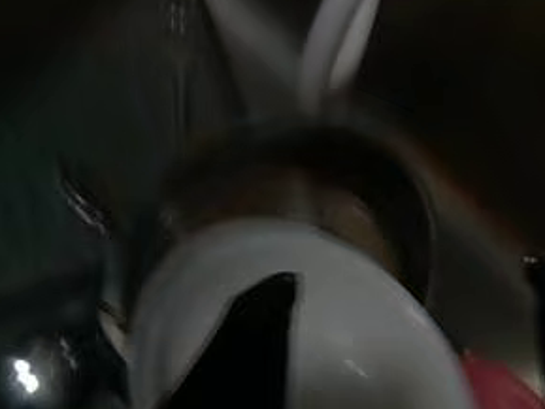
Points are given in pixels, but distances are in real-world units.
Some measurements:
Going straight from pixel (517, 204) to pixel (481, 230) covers 2.8 cm.
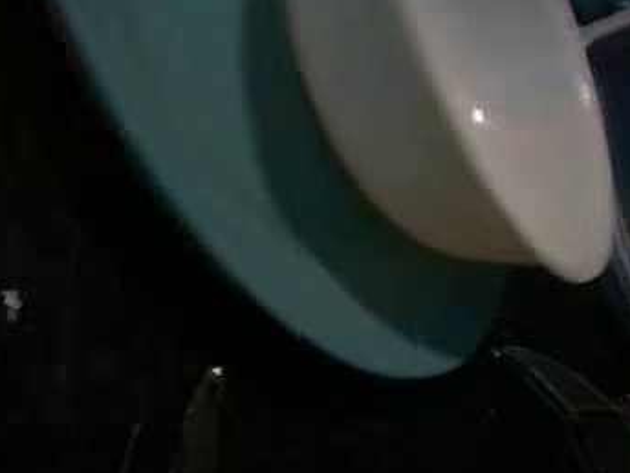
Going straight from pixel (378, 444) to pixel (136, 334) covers 8.0 cm.
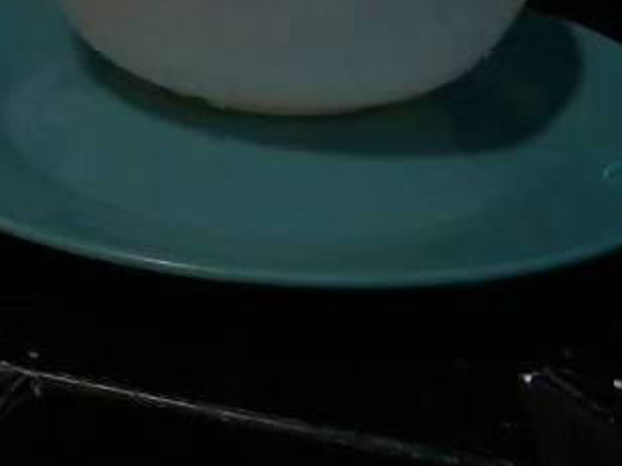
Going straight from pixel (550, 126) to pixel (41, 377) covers 14.8 cm.
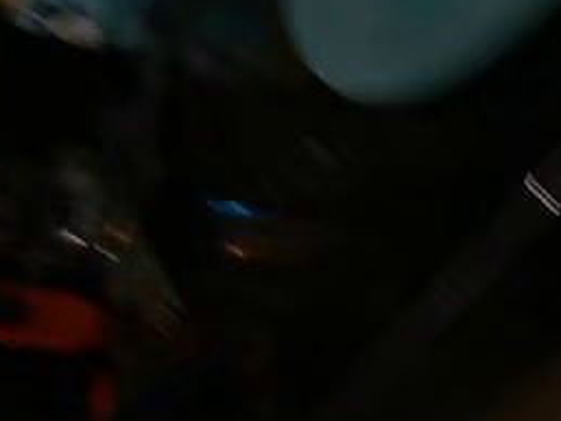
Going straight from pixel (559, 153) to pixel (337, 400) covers 9.9 cm.
